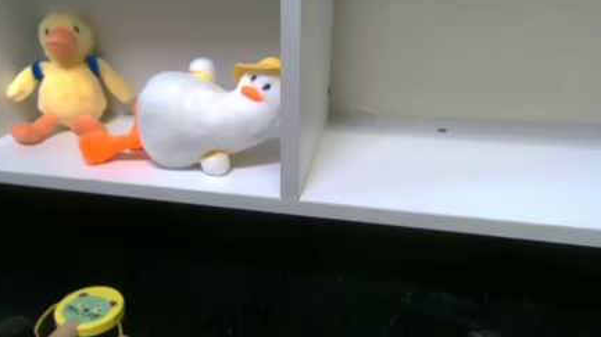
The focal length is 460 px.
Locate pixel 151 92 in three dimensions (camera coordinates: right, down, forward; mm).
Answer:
(-115, -59, 345)

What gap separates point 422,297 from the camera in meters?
0.364

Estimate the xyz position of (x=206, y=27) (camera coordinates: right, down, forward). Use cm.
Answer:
(-9.5, -14.1, 45.4)

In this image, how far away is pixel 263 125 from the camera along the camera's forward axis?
1.116 ft

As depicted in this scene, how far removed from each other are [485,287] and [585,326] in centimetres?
6.9

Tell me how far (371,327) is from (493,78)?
0.913 feet

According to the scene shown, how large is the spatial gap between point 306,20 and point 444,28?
8.08 inches

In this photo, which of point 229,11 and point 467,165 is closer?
point 467,165

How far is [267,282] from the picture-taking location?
373 millimetres

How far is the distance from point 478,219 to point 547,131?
0.203 metres

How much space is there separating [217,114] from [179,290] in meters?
0.147

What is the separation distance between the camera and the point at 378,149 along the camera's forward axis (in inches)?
16.10

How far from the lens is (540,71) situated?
458 mm

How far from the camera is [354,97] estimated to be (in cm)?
49.2

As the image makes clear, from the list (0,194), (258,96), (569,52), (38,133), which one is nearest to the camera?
(258,96)

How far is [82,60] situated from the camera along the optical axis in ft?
1.435

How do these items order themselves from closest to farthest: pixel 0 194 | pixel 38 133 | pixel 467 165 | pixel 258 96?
pixel 258 96
pixel 467 165
pixel 38 133
pixel 0 194

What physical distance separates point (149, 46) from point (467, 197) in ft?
1.120

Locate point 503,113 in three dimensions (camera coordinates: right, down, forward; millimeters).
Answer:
(201, -55, 479)

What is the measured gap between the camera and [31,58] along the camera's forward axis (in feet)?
1.502

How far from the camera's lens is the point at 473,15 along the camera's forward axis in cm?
44.5

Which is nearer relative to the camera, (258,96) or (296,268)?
(258,96)

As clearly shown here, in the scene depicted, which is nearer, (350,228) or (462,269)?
(462,269)
